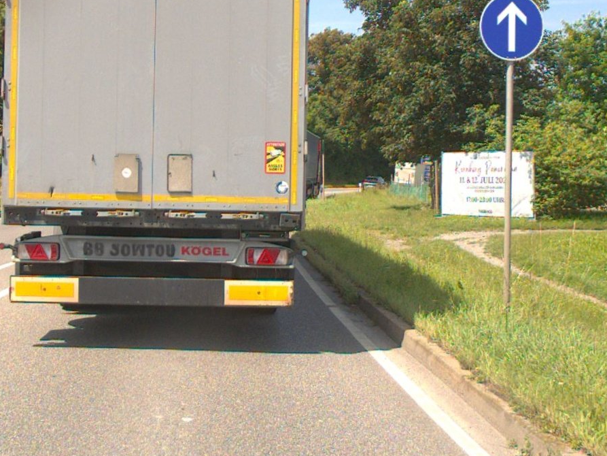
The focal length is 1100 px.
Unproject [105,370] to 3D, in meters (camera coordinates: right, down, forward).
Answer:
(-1.50, 1.03, 8.30)

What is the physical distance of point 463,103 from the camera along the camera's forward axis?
36235mm

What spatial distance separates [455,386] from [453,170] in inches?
997

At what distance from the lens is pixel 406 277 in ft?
42.1

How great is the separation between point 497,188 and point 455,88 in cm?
509

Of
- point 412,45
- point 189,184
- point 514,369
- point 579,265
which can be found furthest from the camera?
point 412,45

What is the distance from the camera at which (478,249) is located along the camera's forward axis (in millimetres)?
23581

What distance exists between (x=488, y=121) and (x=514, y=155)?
2011 mm

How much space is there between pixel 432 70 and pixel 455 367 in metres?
28.1

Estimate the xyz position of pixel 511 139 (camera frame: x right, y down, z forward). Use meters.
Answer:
(5.99, -2.44, 32.46)

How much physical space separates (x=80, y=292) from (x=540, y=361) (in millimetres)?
3882

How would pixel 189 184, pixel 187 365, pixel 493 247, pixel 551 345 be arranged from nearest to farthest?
pixel 551 345 < pixel 187 365 < pixel 189 184 < pixel 493 247

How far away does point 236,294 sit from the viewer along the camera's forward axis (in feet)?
30.1

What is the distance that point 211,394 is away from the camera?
7.28m

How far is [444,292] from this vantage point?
450 inches

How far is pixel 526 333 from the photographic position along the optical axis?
862 cm

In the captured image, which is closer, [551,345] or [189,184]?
[551,345]

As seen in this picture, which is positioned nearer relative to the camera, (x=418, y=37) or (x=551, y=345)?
(x=551, y=345)

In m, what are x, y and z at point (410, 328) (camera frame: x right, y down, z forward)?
(0.95, 0.85, 10.04)

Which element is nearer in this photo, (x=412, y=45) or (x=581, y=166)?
(x=581, y=166)

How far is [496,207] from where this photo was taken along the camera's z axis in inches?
1251

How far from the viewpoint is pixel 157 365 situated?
337 inches

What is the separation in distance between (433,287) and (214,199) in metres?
3.84
